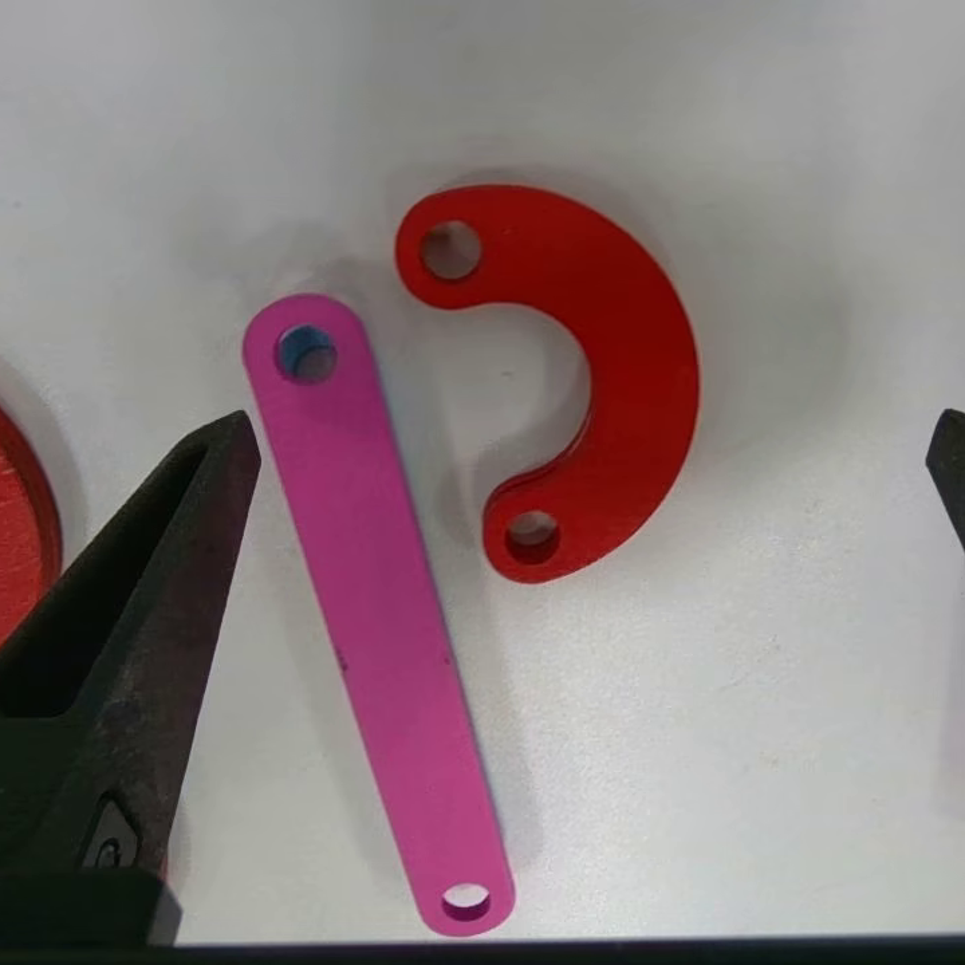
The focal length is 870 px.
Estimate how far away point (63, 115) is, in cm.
13.2
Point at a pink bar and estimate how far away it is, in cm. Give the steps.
Pixel: (375, 605)
Endpoints: (327, 631), (438, 599)
Size in the image = √((438 - 327)² + (631 - 599)²) = 116 px
Real size ≈ 2.0 cm
Depth = focal length · real size / size in the image = 870 · 2.0 / 116 = 15.0 cm
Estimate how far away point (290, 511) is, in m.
0.155
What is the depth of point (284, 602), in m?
0.160
